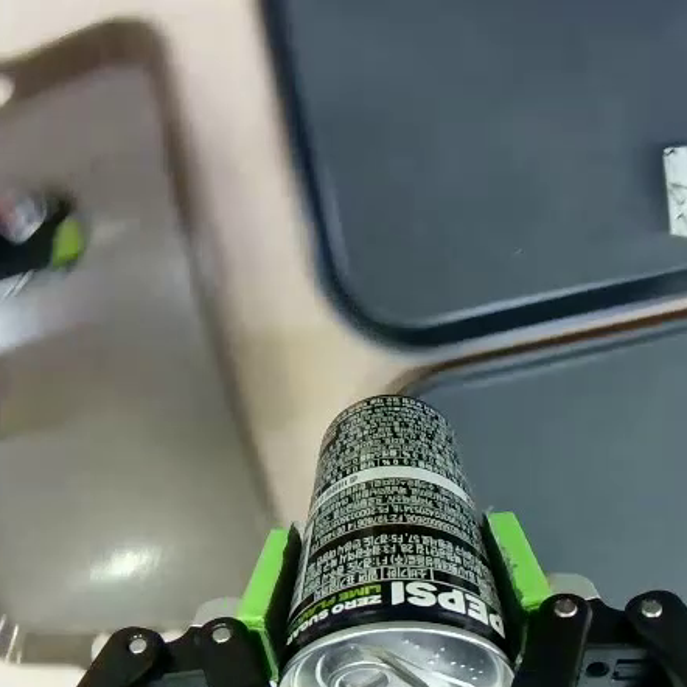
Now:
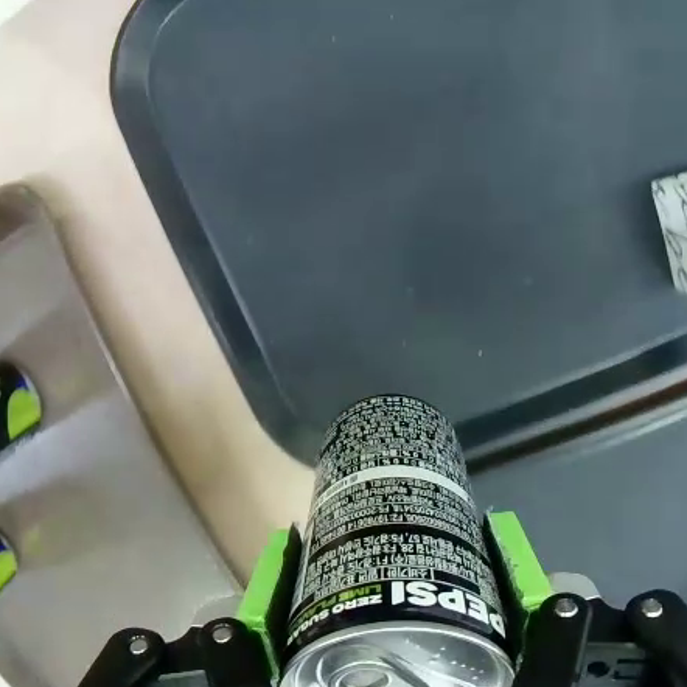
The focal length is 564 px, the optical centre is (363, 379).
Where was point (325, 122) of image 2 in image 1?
[433, 39]
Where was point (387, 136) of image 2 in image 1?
[480, 63]
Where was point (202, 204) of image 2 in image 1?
[311, 78]
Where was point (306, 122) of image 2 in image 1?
[418, 35]
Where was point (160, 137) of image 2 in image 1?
[286, 15]
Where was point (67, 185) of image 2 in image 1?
[178, 36]
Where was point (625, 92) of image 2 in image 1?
[656, 78]
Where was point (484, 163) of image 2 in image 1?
[548, 103]
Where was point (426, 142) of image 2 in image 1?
[508, 75]
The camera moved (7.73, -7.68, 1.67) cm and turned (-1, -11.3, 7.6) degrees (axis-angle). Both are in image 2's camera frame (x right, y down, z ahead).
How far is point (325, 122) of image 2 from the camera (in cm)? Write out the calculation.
Same point in image 1: (433, 39)
Lens distortion: too large to triangulate
Depth by eye ≈ 22.5 cm
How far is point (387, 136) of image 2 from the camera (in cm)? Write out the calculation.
Same point in image 1: (480, 63)
Lens distortion: too large to triangulate
Depth by eye ≈ 22.5 cm
